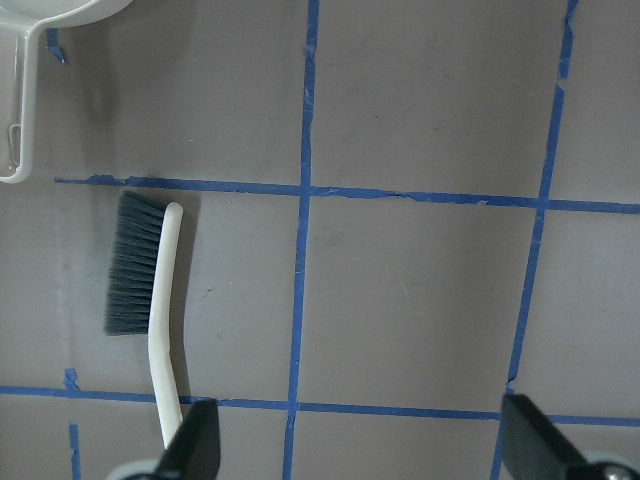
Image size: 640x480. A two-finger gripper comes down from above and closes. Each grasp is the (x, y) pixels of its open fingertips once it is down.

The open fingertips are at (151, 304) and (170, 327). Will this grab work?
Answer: No

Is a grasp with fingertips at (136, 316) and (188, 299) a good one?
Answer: Yes

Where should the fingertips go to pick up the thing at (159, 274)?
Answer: [[141, 317], [179, 319]]

